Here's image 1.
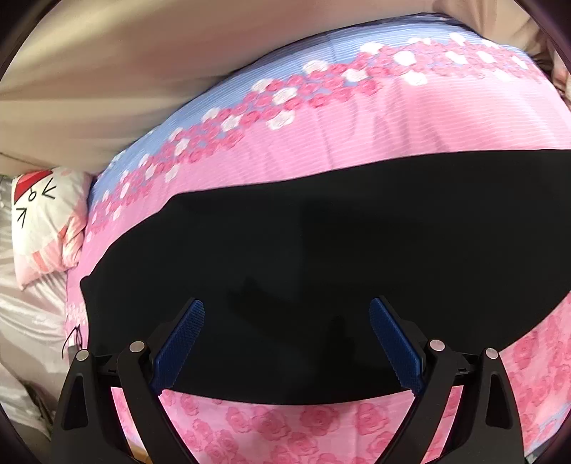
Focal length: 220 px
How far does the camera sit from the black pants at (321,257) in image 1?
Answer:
Approximately 177 mm.
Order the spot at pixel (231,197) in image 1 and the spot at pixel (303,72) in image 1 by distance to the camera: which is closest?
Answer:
the spot at pixel (231,197) in image 1
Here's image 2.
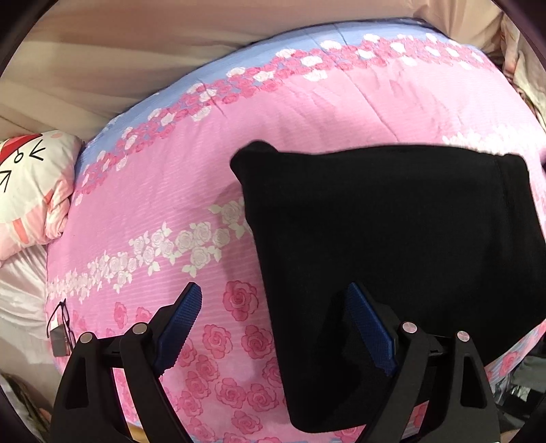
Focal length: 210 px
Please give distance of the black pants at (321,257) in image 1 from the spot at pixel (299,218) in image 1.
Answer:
It's about 42 mm.
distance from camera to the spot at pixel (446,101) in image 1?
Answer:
Maybe 170 mm.
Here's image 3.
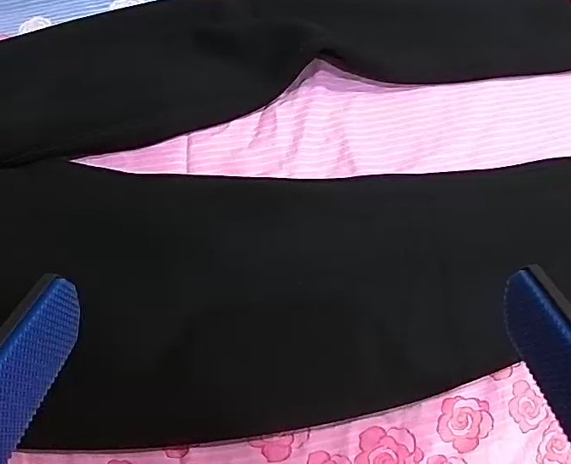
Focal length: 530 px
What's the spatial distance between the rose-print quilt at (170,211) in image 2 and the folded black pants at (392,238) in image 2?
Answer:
Close to 249 mm.
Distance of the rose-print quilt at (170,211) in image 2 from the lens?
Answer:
The depth is 250 mm.
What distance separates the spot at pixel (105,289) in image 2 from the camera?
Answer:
The camera is 247 mm from the spot at pixel (105,289) in image 2.
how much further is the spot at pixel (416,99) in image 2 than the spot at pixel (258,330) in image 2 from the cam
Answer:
28 mm.
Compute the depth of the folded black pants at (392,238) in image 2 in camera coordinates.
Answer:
Close to 131 mm.
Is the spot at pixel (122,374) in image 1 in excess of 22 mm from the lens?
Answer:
Yes
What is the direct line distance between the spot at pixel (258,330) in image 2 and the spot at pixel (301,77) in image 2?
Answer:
354 mm
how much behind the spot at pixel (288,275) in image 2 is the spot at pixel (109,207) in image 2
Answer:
Just about 161 mm.
